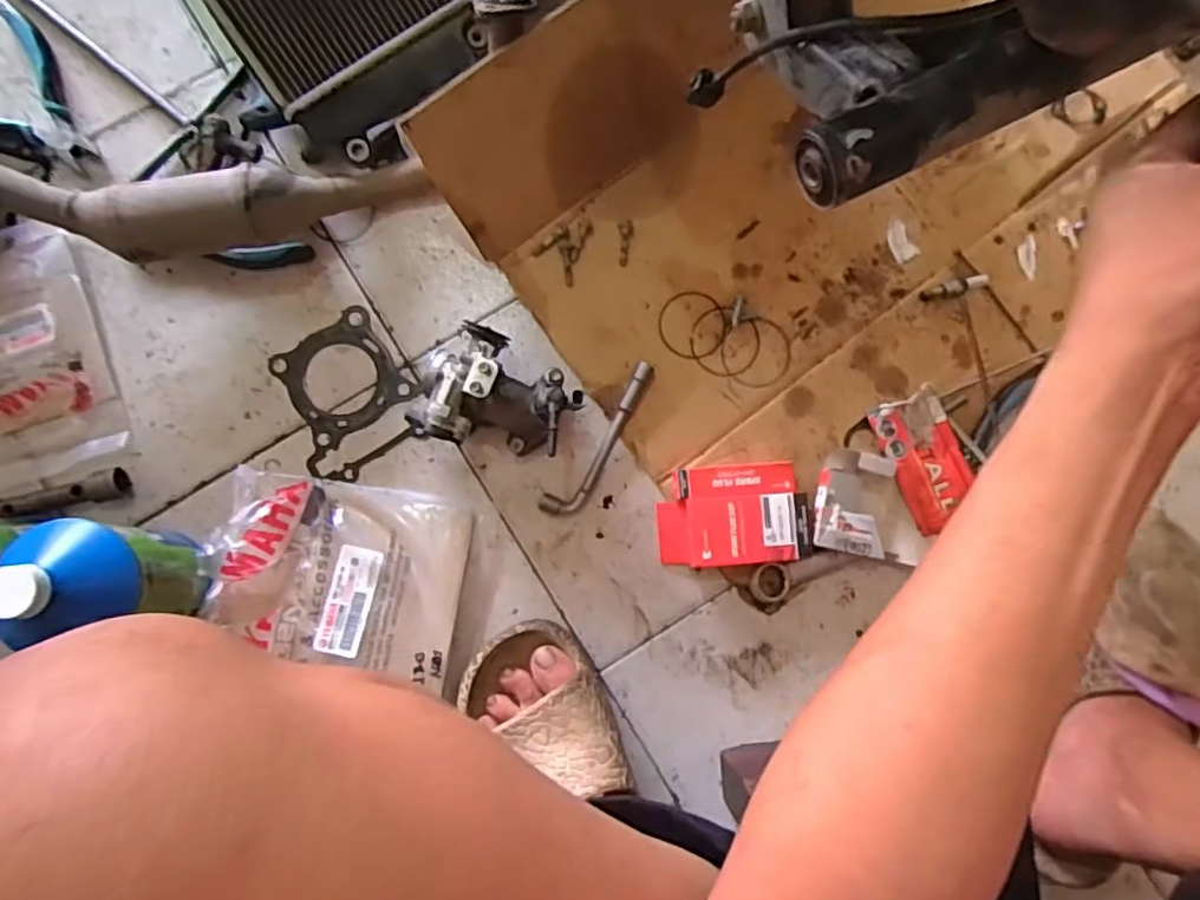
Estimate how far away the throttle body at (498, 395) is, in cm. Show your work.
Edges: (427, 356), (578, 410)
Physical size across the line of sight: about 12.3 cm
Size in the image = sqrt((578 - 427)^2 + (410 - 356)^2) = 160 px
Focal length: about 730 px
Distance = focal length * physical size / size in the image = 730 * 12.3 / 160 = 56.1 cm
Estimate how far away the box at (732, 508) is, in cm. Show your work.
Edges: (655, 515), (805, 515)
Physical size across the line of sight: about 12.0 cm
Size in the image = 805 - 655 = 150 px
Distance = focal length * physical size / size in the image = 730 * 12.0 / 150 = 58.4 cm
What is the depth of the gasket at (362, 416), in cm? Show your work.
Edges: (306, 337), (383, 456)
Physical size across the line of sight: about 11.6 cm
Size in the image = sqrt((383 - 306)^2 + (456 - 337)^2) = 142 px
Distance = focal length * physical size / size in the image = 730 * 11.6 / 142 = 59.6 cm
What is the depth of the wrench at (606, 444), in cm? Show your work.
Edges: (653, 366), (546, 514)
Physical size across the line of sight: about 14.7 cm
Size in the image = sqrt((653 - 546)^2 + (514 - 366)^2) = 183 px
Distance = focal length * physical size / size in the image = 730 * 14.7 / 183 = 58.6 cm
